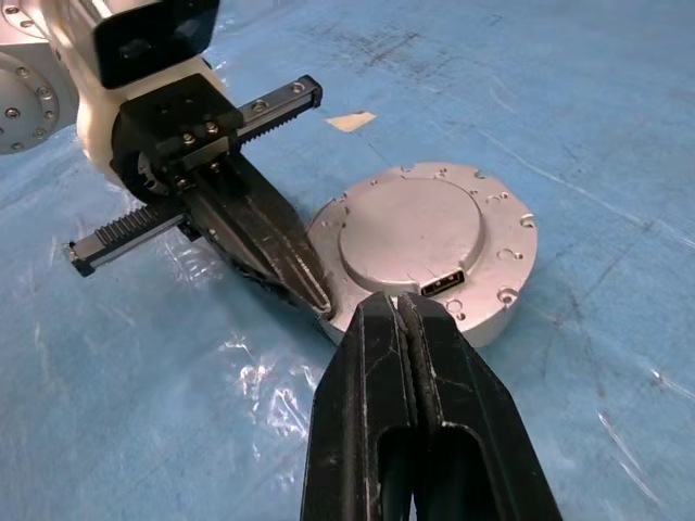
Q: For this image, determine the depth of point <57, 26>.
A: The depth is 5.9 inches.
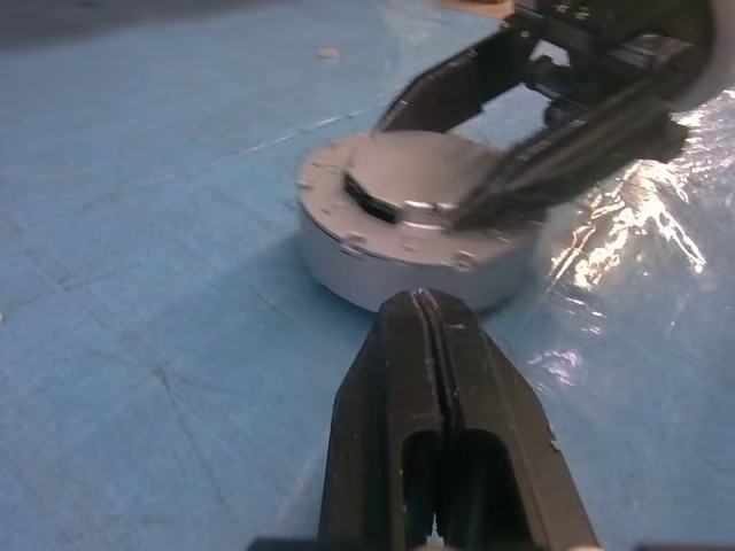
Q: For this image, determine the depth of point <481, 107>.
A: The depth is 7.4 inches.
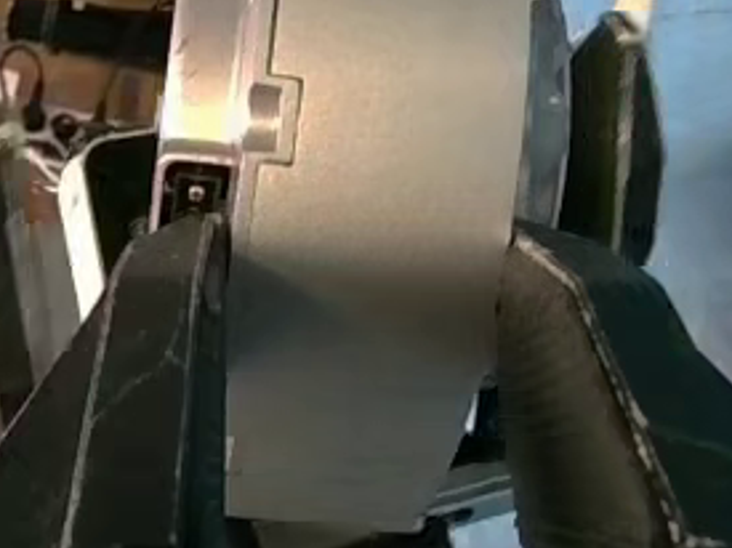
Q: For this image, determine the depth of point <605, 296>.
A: The depth is 3.2 inches.
